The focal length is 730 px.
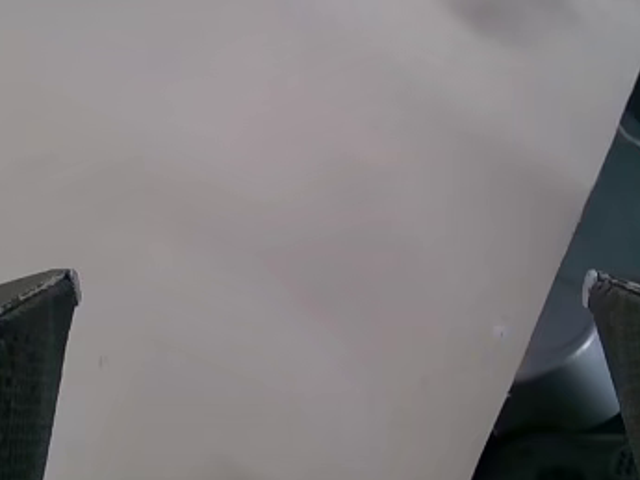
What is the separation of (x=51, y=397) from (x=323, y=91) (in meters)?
0.120

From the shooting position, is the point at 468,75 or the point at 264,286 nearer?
the point at 264,286

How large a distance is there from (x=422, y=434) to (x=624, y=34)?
209 mm

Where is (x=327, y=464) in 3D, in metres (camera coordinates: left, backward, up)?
(-0.001, -0.140, -0.043)

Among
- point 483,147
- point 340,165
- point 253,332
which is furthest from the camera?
point 483,147

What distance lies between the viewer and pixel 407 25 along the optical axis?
21.8 cm

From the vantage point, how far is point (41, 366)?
8.3cm

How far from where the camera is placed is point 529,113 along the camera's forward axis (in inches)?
9.16

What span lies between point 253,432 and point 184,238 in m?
0.040

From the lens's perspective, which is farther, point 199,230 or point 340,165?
point 340,165

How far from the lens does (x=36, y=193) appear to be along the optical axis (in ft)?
0.431

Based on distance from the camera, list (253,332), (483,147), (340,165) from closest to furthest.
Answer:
(253,332), (340,165), (483,147)

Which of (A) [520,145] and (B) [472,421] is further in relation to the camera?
(A) [520,145]

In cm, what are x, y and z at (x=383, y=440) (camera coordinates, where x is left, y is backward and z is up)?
(-1.3, -15.0, -4.1)

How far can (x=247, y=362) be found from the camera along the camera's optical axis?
14.0cm

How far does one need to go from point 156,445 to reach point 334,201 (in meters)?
0.075

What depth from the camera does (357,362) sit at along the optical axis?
0.509ft

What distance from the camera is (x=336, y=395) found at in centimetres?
14.8

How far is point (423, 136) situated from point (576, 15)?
0.117 metres

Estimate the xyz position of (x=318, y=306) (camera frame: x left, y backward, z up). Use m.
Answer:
(0.001, -0.156, -0.014)

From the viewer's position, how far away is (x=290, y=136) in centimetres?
17.4

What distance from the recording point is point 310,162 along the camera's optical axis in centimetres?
17.4

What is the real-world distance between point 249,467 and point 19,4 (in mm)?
105
